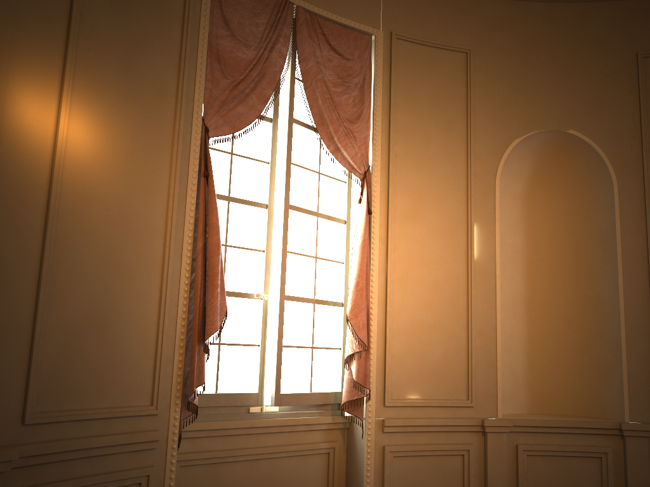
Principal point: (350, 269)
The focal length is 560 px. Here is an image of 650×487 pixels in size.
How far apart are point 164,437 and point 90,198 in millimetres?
1293

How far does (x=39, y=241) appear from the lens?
2.52 metres

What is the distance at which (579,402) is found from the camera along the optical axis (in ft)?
14.8

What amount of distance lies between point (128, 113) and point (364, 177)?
1699mm

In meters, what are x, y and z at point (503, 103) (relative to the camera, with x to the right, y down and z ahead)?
(1.22, -1.33, 4.51)

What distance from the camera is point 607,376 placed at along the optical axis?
4357mm

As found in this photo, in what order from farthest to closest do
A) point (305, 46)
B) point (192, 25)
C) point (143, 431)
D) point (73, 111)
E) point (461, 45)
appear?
point (461, 45)
point (305, 46)
point (192, 25)
point (143, 431)
point (73, 111)

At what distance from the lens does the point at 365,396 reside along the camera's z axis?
3.82 m

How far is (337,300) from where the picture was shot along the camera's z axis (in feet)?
13.4

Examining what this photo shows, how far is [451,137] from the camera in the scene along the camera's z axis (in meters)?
4.38

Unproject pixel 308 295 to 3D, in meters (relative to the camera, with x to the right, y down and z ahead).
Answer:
(-0.29, 0.18, 3.90)

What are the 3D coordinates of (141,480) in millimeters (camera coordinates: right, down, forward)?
(-1063, 1073, 2862)

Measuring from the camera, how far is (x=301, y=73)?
154 inches

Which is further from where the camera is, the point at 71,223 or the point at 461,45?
the point at 461,45

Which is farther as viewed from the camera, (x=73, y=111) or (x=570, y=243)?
(x=570, y=243)

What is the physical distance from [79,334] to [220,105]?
1.59m

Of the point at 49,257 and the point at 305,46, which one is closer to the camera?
the point at 49,257

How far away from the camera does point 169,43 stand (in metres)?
3.21

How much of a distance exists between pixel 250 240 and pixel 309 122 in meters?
0.99

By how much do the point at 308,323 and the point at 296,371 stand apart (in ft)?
1.10

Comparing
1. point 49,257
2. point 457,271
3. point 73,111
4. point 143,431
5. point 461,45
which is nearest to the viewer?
point 49,257

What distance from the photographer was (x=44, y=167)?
2554mm

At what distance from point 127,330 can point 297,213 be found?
145 cm
